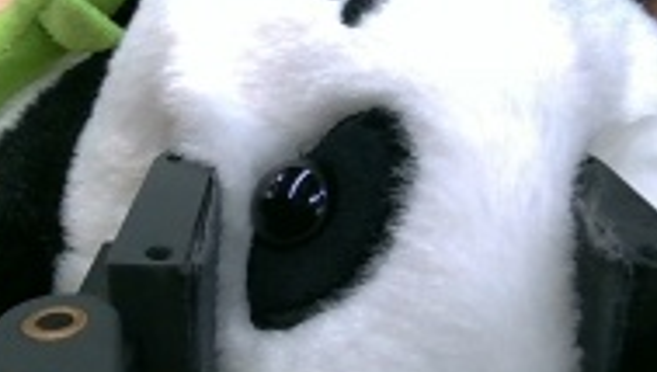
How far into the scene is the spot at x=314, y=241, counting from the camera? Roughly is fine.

9 cm

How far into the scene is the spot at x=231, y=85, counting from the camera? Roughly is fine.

10 cm

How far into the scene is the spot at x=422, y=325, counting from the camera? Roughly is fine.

8 cm

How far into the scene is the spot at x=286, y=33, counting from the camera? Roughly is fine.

10 cm

